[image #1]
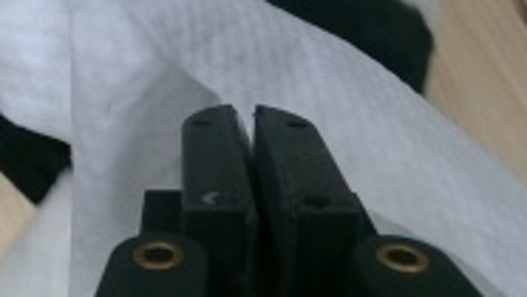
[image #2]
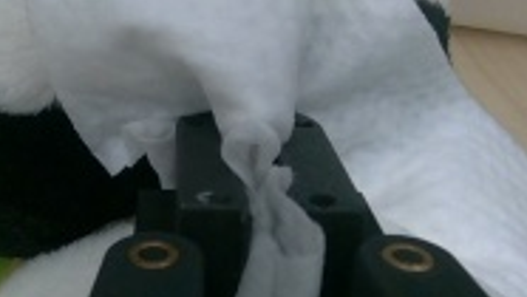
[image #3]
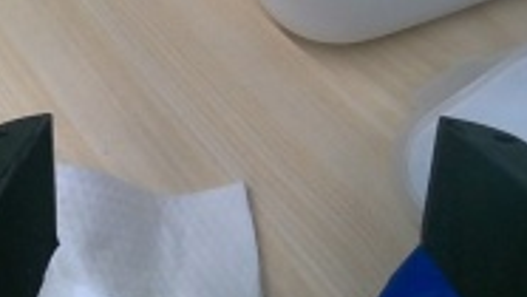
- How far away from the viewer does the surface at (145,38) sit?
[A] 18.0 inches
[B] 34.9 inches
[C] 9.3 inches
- C
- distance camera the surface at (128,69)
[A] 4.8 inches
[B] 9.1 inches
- B
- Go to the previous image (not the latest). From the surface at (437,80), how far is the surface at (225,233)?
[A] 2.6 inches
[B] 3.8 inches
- A
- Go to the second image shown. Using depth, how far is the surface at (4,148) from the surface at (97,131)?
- 1.1 inches
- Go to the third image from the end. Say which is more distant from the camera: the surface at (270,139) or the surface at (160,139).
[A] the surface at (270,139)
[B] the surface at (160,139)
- B
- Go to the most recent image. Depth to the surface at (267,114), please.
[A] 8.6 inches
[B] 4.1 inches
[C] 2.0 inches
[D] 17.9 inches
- A
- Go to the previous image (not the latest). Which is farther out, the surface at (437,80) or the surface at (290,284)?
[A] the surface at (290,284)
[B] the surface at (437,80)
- B
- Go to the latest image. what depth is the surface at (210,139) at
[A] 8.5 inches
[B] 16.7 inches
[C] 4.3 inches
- A
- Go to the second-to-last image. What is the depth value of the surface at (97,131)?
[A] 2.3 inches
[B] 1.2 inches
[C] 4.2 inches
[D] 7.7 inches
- C
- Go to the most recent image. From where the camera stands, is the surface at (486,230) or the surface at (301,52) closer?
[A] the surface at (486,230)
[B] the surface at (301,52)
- A
